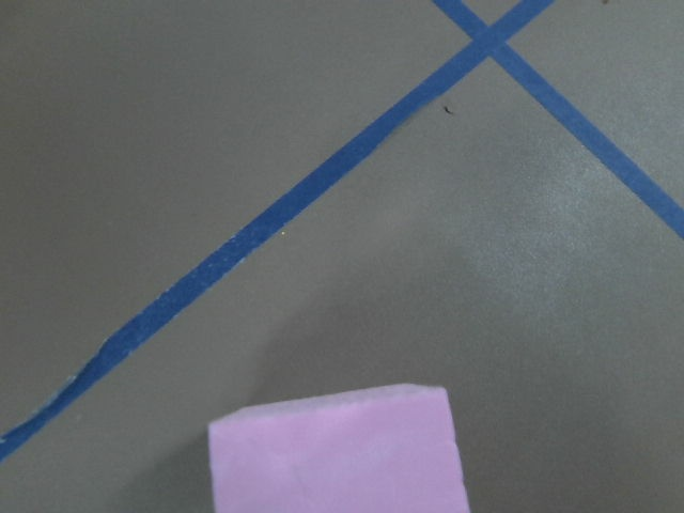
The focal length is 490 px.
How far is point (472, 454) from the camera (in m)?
0.181
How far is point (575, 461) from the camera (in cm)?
18.2
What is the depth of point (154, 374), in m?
0.181
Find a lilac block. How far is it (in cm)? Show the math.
Location: (374, 449)
Opposite edges: (210, 448), (456, 448)
Size in pixels = 456 - 210 = 246 px
True size ≈ 6.1 cm
Distance from the camera = focal length × true size / size in pixels = 490 × 6.1 / 246 = 12.2 cm
